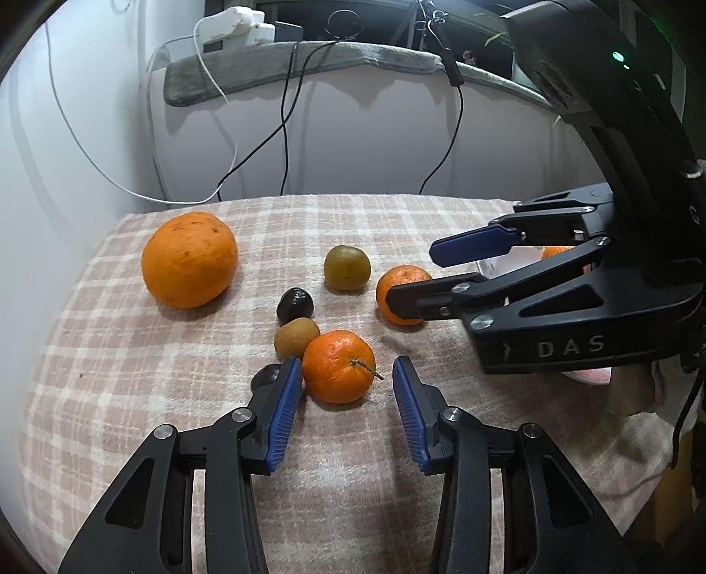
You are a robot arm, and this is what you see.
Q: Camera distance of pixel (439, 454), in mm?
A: about 64 mm
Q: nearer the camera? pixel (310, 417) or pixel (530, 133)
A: pixel (310, 417)
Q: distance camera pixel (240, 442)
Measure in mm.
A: about 69 mm
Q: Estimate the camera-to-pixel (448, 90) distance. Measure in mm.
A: about 333 mm
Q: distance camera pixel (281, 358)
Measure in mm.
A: about 147 mm
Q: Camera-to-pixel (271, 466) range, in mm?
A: about 66 mm
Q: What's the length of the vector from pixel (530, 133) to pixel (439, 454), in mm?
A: about 600 mm
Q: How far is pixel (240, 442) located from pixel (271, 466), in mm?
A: about 12 mm
